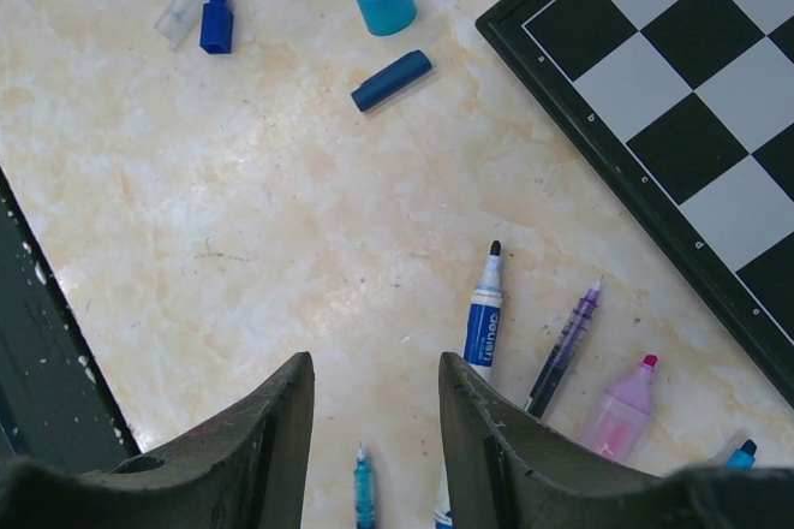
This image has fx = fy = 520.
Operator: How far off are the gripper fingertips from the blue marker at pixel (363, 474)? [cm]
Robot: 12.7
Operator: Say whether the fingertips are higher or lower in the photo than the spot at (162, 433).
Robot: Higher.
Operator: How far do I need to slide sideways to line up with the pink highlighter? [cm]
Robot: right 10.6
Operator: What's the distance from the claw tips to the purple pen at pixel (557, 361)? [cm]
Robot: 12.2
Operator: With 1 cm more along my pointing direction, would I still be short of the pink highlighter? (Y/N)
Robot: Y.
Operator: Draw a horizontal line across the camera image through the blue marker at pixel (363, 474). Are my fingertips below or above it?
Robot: Above.
